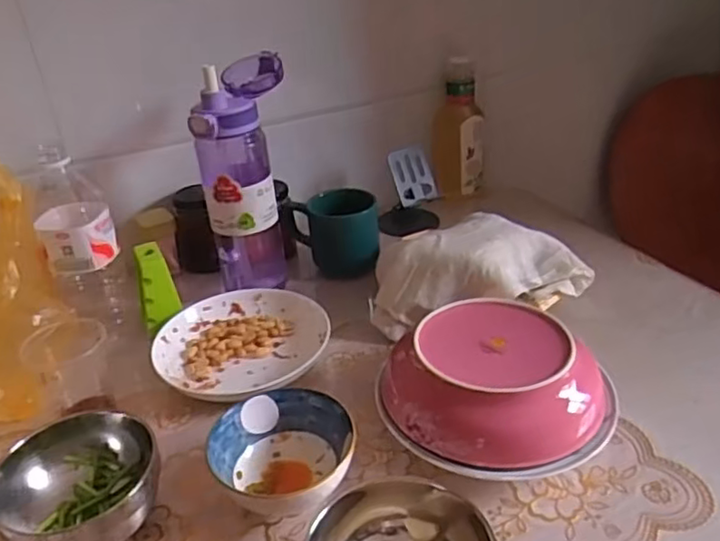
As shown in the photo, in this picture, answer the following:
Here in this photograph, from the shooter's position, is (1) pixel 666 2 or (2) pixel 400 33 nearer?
(1) pixel 666 2

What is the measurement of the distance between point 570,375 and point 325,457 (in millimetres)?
207

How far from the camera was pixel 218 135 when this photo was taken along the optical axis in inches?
25.99

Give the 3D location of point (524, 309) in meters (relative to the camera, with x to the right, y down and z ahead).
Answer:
(0.147, 0.035, 0.570)

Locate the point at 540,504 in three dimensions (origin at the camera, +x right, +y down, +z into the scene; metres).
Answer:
(0.137, 0.177, 0.485)

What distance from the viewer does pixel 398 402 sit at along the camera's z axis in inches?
20.50

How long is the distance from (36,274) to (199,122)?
0.215 metres

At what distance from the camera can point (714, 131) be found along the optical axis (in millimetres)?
1038

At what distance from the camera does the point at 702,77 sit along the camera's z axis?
3.719 feet

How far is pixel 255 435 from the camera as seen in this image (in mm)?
523

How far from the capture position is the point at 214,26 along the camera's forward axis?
34.82 inches

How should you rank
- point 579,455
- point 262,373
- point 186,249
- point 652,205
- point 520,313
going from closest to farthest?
point 579,455 → point 520,313 → point 262,373 → point 186,249 → point 652,205

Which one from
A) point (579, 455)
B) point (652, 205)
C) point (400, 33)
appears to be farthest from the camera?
point (400, 33)

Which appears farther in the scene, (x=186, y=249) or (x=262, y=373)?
(x=186, y=249)

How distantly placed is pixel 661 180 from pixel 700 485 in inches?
30.98

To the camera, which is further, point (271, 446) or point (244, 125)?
point (244, 125)

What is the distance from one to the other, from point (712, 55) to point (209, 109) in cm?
93.7

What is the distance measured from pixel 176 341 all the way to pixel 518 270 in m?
0.362

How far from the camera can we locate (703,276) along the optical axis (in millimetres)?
1099

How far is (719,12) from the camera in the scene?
1.129m

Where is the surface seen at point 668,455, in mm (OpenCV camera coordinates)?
(254, 152, 527)

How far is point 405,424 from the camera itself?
510mm

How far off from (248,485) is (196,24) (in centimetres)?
64.2
